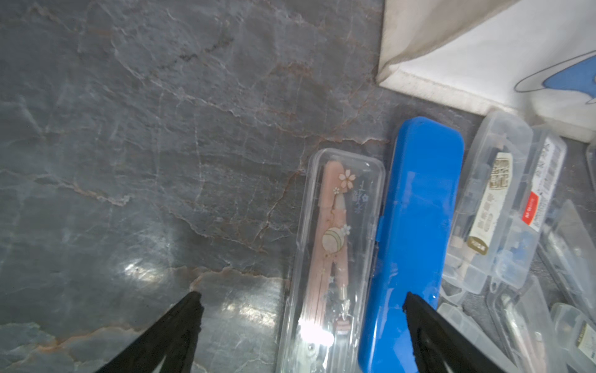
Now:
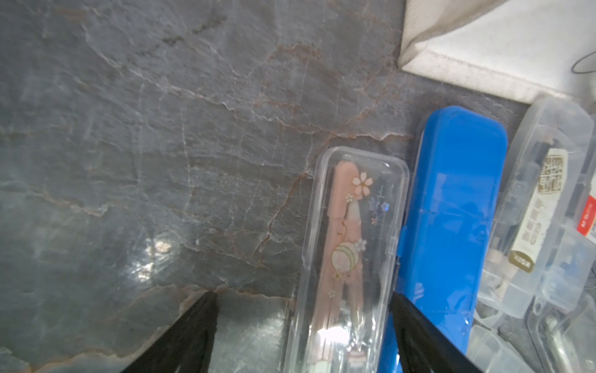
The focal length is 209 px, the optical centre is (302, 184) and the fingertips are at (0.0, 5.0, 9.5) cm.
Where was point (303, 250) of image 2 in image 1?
[297, 237]
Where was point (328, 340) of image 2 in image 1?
[319, 312]
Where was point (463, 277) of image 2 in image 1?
[430, 259]
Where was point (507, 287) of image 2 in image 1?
[467, 267]
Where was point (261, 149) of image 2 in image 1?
[262, 150]
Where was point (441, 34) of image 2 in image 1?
[409, 60]
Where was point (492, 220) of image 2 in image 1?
[453, 211]
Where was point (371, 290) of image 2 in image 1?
[354, 268]
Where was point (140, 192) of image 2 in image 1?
[158, 185]
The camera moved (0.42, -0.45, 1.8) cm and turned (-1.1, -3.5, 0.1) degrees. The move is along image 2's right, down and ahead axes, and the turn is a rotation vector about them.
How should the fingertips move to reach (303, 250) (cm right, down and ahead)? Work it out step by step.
Same point in image 1: (297, 237)
Lens distortion: small
With the camera's turn undone = (297, 237) rotated by (1.1, 3.5, -0.1) degrees = (310, 233)
Shift in y = 233 − 250 = -17 px
Pixels from centre = 233 − 184 = 49 px
Depth = (focal length × move down − pixels from centre × move ahead) / shift = (209 × (-0.45) − 49 × 1.8) / (-17) = (-94.05 − 88.2) / (-17) = -182.25 / (-17) = 10.7 cm
Right of the camera ≈ 0.0 cm
Down from the camera ≈ 3.2 cm
Offset = (right, down, depth) − fingertips = (0.0, 3.2, 10.7) − (0.0, 5.0, 9.5) = (0.0, -1.8, 1.2) cm
If I closed now, would that point be between the fingertips? no
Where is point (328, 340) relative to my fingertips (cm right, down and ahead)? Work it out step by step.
Same point in image 1: (319, 312)
Lens distortion: small
With the camera's turn undone = (319, 312) rotated by (1.1, 3.5, -0.1) degrees = (332, 307)
Shift in y = 307 − 340 = -33 px
Pixels from centre = 307 − 184 = 123 px
Depth = (focal length × move down − pixels from centre × move ahead) / shift = (209 × (-0.45) − 123 × 1.8) / (-33) = (-94.05 − 221.4) / (-33) = -315.45 / (-33) = 9.6 cm
Right of the camera ≈ 1.2 cm
Down from the camera ≈ 6.7 cm
Offset = (right, down, depth) − fingertips = (1.2, 6.7, 9.6) − (0.0, 5.0, 9.5) = (1.2, 1.7, 0.1) cm
If I closed now, would that point be between the fingertips? maybe
